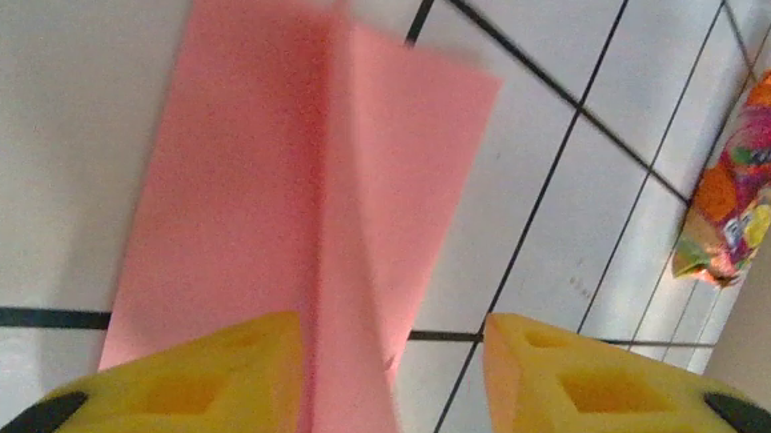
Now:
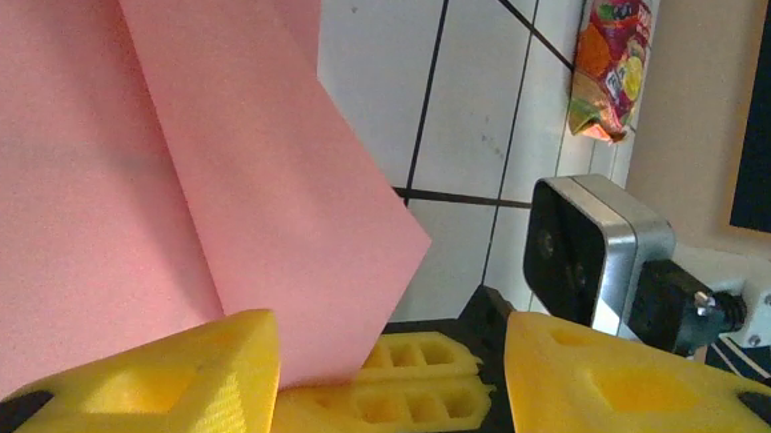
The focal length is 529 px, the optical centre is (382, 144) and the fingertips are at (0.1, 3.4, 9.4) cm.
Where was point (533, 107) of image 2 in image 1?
[633, 249]
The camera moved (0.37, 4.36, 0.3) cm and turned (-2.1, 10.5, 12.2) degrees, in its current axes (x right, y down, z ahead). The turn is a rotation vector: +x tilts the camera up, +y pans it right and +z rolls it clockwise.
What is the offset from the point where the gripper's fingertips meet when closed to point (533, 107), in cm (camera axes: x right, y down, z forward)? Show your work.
Same point in image 1: (633, 249)
Lens distortion: small
Corrected for the turn = (633, 249) rotated by (2.1, -10.5, -12.2) degrees = (535, 181)
Disparity in y = 181 - 107 = 74 px
Pixels from centre = 181 - 144 = 37 px
Depth = (focal length × move down - pixels from centre × move ahead) / disparity = (529 × 4.36 - 37 × 0.3) / 74 = (2306.44 - 11.1) / 74 = 2295.34 / 74 = 31.0 cm
Right of the camera = (x - centre x) × depth / focal length = (533 - 382) × 31.0 / 529 = 8.8 cm
Down from the camera = (y - centre y) × depth / focal length = (107 - 144) × 31.0 / 529 = -2.2 cm
From the fingertips = (right, down, depth) - fingertips = (8.8, -2.2, 31.0) - (0.1, 3.4, 9.4) = (8.7, -5.6, 21.6) cm
Between the fingers? no
